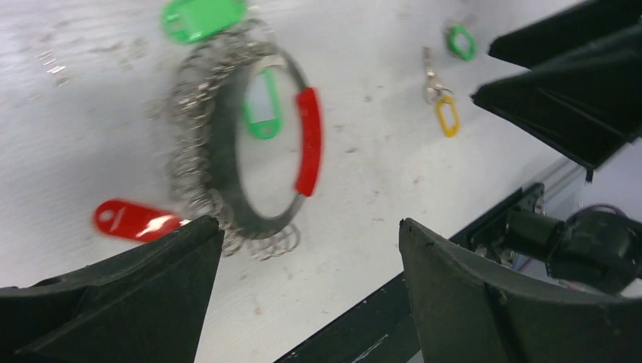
> Using only one horizontal arrow key, which one, left or right, walks a crosshair from the red tag seen at x=126, y=219 onto the red segment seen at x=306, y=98?
Right
> In standard image coordinates, where y grows downward, which of the red segment or the green key seen at x=194, y=19 has the smaller y value?
The green key
> If someone viewed this photo upside down, would the red segment look lower than the red tag seen at x=126, y=219 to them?
Yes
> To remove the red tag seen at x=126, y=219 from the shot by discarding one half, left or right, which half goes?
Left
> If you scatter-plot the objects' pixel coordinates on matplotlib's default y-up axes without inverting them, which of the green key seen at x=194, y=19 or the red tag seen at x=126, y=219 is plotted lower?
The green key
> If someone blew on the green key seen at x=194, y=19 from the side facing away from the middle of the photo, which way would it drift in the image, left or right?
Right
